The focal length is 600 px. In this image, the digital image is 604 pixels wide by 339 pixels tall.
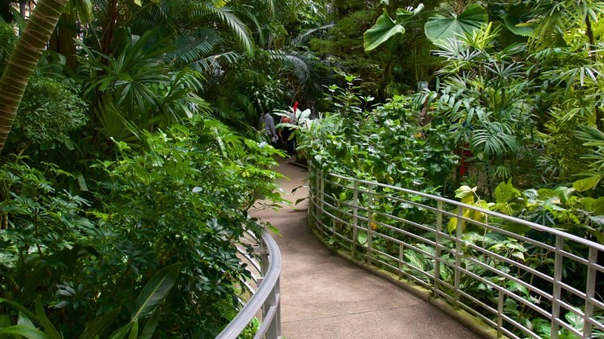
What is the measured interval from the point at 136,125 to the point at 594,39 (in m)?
4.96

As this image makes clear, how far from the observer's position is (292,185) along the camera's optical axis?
12.7 metres

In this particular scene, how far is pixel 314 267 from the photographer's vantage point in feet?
22.4

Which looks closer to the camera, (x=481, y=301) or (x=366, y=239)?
(x=481, y=301)

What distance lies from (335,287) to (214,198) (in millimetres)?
2997

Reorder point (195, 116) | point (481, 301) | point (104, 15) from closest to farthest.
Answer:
point (195, 116) < point (481, 301) < point (104, 15)

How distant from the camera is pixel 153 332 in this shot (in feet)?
9.71

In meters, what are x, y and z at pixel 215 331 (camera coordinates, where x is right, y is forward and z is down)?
(-0.47, 3.30, 0.88)

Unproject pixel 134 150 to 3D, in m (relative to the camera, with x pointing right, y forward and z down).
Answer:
(-1.56, 5.76, -0.18)

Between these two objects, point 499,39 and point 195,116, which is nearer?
point 195,116

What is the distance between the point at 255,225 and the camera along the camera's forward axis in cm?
347

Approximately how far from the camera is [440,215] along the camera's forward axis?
5.19 metres

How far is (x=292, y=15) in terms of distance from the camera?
14902mm

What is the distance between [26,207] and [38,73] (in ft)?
6.18

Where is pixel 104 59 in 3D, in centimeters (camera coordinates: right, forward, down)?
(-230, 725, -128)

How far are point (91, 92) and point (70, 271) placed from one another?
9.62ft

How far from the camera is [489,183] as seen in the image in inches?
299

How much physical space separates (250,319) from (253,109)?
13529 mm

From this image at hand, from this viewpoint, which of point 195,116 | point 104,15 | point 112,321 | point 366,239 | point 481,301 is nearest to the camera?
point 112,321

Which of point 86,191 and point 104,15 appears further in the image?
point 104,15

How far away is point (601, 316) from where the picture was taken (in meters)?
4.67

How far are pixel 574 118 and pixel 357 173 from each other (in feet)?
8.59

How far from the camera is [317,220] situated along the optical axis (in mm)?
8555
